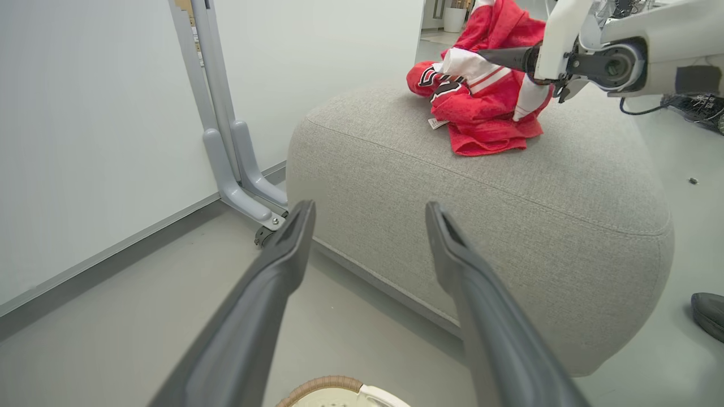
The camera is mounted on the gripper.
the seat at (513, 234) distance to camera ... 307 millimeters
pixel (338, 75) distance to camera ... 883 millimeters
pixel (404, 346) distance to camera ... 483 millimeters
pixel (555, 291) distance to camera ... 298 millimeters
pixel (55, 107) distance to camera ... 384 millimeters
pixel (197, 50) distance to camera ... 526 millimeters
